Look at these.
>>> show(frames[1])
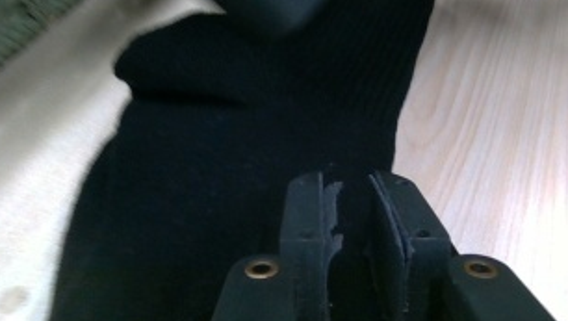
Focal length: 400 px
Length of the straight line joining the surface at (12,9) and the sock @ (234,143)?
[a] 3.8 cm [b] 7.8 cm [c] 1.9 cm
[b] 7.8 cm
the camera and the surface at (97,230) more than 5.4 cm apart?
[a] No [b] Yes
[b] Yes
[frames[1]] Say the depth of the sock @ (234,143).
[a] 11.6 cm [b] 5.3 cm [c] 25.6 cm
[a] 11.6 cm
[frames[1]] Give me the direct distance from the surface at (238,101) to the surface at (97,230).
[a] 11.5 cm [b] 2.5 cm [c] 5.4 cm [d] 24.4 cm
[c] 5.4 cm
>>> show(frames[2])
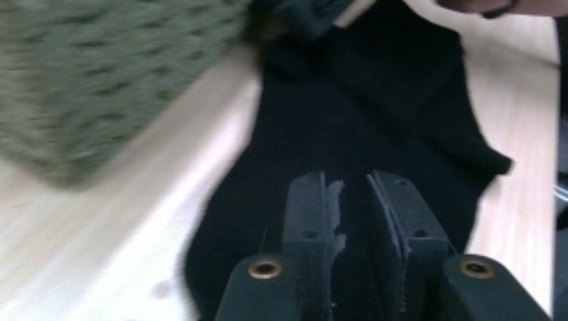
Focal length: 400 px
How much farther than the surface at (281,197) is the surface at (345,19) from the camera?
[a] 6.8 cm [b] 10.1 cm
[b] 10.1 cm
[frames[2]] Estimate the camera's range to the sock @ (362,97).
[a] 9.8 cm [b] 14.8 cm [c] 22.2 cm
[c] 22.2 cm
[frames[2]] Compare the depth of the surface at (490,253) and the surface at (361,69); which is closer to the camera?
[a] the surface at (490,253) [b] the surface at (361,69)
[a] the surface at (490,253)
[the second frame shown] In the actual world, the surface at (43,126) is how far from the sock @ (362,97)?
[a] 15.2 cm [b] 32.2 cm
[a] 15.2 cm
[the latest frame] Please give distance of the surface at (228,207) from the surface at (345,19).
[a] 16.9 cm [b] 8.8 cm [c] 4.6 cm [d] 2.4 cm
[a] 16.9 cm
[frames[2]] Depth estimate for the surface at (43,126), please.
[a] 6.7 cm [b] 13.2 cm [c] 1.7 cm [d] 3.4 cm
[b] 13.2 cm
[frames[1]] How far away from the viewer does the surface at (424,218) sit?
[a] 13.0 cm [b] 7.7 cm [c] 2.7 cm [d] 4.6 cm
[b] 7.7 cm
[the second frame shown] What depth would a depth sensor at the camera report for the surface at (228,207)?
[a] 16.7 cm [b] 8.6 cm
[a] 16.7 cm
